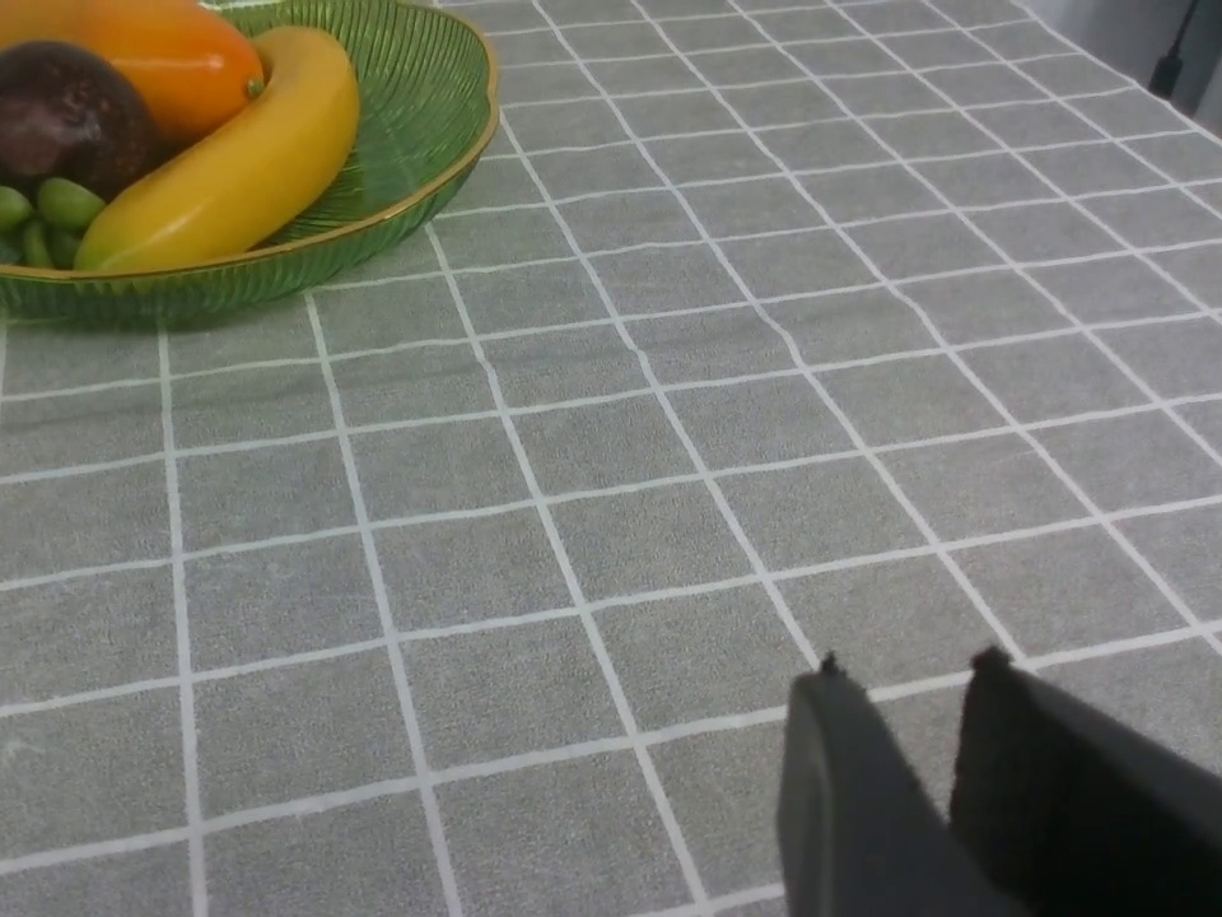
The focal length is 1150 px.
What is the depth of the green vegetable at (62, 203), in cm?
33.9
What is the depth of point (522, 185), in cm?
44.4
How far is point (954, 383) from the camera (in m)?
0.351
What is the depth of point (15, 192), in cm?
36.5
